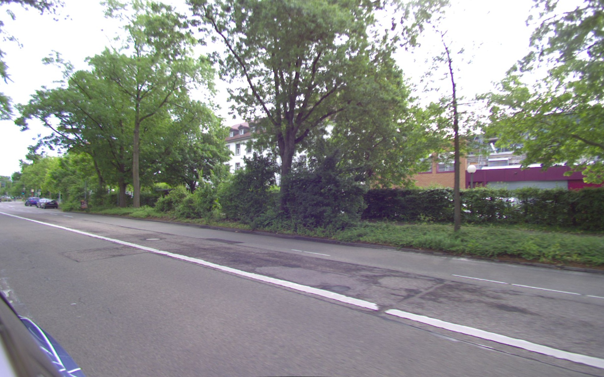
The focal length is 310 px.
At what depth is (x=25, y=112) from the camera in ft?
89.4

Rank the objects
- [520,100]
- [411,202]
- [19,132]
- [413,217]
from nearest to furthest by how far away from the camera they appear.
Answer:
[520,100] < [413,217] < [411,202] < [19,132]

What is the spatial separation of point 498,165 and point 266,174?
29710mm

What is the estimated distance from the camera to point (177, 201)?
23889 mm

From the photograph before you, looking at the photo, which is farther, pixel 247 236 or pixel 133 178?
pixel 133 178

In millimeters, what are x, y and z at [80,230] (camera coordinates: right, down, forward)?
(-8909, 1714, 12861)

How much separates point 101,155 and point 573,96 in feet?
113

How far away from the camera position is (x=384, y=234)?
11142 millimetres

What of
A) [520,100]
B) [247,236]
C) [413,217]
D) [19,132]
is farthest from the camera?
[19,132]

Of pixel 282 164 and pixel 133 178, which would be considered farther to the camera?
pixel 133 178

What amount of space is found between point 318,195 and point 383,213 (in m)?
8.83

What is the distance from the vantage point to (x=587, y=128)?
14.0 meters

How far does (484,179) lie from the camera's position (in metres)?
29.4

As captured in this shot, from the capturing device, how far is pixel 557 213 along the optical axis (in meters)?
14.9

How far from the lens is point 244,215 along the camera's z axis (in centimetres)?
1635

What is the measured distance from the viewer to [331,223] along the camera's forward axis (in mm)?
14074

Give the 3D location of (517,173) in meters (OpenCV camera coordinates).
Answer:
(19.46, -1.15, 27.77)

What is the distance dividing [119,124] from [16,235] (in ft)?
79.3

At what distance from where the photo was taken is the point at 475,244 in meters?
8.91

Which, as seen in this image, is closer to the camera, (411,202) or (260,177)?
(260,177)

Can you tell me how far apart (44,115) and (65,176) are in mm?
18597

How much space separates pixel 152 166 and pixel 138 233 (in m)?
22.4

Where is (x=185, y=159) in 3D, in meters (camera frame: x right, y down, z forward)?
(-13.11, -3.16, 36.71)
